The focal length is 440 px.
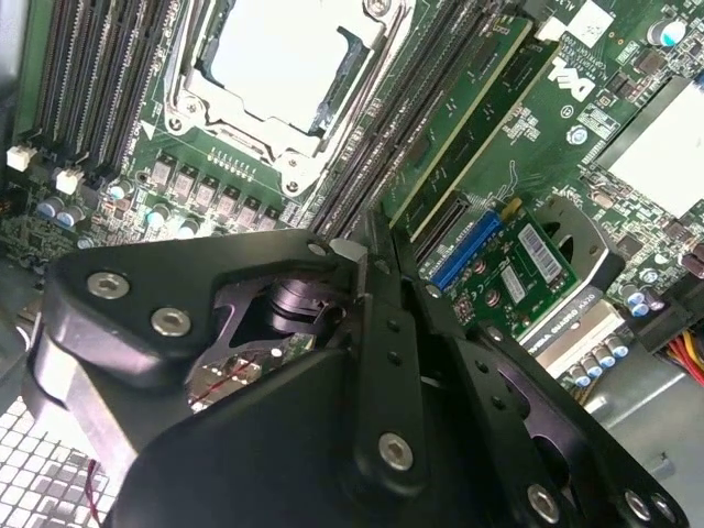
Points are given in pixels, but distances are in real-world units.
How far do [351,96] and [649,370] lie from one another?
8.27 inches

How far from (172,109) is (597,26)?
0.557 ft

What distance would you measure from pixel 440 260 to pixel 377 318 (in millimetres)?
130

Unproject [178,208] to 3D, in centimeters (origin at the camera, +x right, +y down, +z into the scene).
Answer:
(-8.2, -2.5, 20.7)

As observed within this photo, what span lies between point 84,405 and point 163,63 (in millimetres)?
150

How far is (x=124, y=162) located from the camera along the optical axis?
7.70 inches

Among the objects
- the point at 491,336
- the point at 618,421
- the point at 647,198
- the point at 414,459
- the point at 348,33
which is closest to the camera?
the point at 414,459

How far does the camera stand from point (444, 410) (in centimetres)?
8.8

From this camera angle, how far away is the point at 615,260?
5.45 inches

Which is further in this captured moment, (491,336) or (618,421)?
(618,421)

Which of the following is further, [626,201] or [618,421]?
[618,421]

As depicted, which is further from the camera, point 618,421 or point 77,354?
point 618,421

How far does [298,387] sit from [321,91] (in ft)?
0.428

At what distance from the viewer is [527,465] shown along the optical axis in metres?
0.072

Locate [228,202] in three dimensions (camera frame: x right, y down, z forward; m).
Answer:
(-0.055, -0.026, 0.198)

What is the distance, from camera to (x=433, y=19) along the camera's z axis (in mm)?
161

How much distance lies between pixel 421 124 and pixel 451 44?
0.104 feet

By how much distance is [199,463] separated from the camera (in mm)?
56

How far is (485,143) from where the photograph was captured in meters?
0.154

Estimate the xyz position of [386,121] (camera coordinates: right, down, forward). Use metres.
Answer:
(0.015, -0.058, 0.181)

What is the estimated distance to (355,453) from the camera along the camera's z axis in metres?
0.061

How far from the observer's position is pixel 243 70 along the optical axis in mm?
167

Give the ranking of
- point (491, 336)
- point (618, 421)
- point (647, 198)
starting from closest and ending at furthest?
point (491, 336)
point (647, 198)
point (618, 421)
